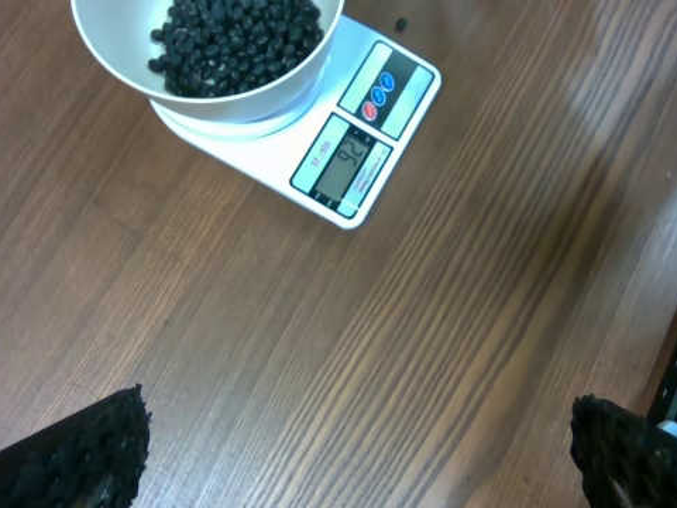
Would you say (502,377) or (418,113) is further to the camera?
(418,113)

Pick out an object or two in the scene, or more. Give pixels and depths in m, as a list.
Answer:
- bowl (208, 86): 0.335 m
- scale (363, 141): 0.350 m

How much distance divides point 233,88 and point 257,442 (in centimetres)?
25.5

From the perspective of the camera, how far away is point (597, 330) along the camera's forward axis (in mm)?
338

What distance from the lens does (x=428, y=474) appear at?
324 millimetres

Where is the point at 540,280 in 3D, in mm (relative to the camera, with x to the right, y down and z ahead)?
(158, 20, 347)

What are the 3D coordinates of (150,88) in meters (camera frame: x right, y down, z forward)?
(-0.126, -0.112, 0.317)

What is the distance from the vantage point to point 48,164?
37.3 cm

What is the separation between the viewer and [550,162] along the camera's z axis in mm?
363

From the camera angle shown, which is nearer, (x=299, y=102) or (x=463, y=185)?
(x=299, y=102)

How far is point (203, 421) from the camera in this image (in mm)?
335

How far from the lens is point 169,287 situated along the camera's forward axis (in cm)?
35.3

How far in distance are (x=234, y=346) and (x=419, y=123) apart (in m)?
0.228

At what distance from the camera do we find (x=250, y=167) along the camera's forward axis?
1.129ft

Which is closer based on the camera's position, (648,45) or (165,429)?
(165,429)

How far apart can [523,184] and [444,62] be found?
0.403 feet

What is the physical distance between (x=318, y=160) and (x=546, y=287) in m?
0.201

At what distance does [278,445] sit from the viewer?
330 mm
